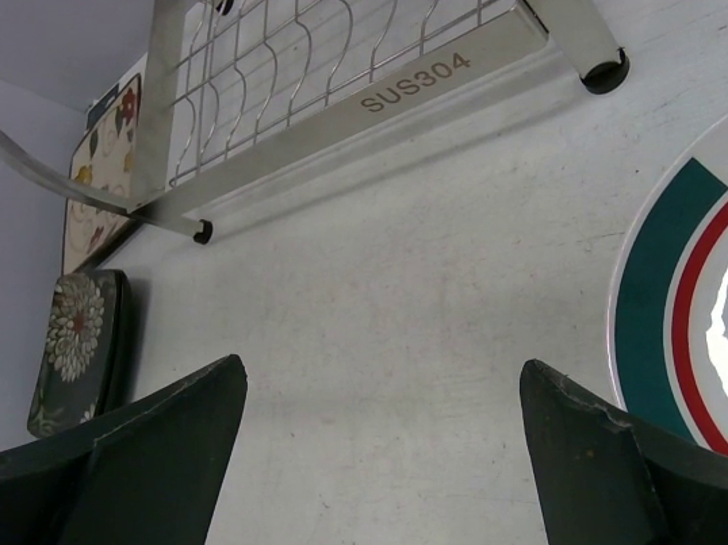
Is 7 cm more than the distance from the fingertips to the plate at <723, 309>?
[a] No [b] Yes
a
